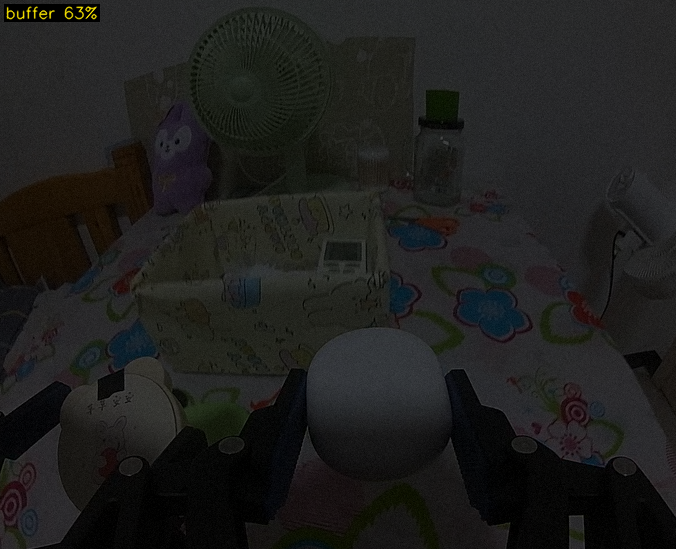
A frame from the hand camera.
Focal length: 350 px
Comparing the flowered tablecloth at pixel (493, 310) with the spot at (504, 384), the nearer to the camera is the spot at (504, 384).
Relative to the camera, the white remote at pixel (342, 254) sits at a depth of 13.0 inches.
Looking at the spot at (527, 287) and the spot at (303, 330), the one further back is the spot at (527, 287).
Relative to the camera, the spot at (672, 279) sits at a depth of 16.7 inches.
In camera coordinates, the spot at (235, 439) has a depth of 3.1 inches.
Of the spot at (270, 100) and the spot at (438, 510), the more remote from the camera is the spot at (270, 100).
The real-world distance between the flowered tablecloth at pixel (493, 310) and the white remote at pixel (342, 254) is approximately 6.3 inches.
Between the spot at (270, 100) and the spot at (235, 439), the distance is 16.4 inches.
